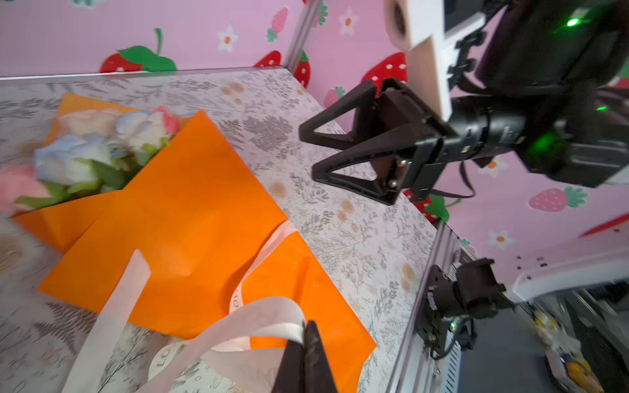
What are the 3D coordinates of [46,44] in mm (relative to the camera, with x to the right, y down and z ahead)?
(-410, -241, 348)

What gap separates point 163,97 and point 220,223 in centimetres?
29.3

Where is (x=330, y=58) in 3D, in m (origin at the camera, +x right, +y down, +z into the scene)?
(0.081, -0.455, 0.723)

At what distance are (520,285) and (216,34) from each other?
2.597 ft

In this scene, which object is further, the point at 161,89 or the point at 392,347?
the point at 161,89

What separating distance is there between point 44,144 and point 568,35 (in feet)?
1.829

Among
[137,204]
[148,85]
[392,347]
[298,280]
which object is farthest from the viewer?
[148,85]

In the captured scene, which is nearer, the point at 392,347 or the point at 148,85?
the point at 392,347

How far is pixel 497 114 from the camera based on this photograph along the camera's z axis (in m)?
0.189

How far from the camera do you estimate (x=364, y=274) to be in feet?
1.491

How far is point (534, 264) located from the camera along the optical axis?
36.0 centimetres

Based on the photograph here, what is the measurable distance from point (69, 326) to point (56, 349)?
0.066 feet

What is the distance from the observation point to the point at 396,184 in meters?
0.184

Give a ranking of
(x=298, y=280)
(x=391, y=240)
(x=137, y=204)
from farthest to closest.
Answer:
(x=391, y=240) > (x=298, y=280) > (x=137, y=204)

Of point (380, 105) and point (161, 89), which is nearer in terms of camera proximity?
point (380, 105)

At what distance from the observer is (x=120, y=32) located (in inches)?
15.86

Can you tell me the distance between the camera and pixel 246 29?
23.05 inches

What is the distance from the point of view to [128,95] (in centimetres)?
40.8

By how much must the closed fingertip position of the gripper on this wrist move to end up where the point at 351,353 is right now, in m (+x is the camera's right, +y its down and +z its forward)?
(0.069, 0.150, 0.226)

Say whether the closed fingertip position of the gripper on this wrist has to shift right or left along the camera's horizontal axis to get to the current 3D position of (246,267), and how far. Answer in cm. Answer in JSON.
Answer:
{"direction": "left", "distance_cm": 8.6}

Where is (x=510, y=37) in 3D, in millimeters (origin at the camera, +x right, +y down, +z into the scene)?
(151, -116, 162)

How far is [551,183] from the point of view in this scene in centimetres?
53.2

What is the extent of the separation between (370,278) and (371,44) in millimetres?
607

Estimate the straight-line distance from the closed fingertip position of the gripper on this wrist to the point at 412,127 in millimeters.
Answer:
148

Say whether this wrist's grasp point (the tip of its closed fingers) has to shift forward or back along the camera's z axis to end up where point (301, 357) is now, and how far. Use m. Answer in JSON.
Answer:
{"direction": "back", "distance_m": 0.022}

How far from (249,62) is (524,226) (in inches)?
35.40

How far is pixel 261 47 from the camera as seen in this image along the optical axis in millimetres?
663
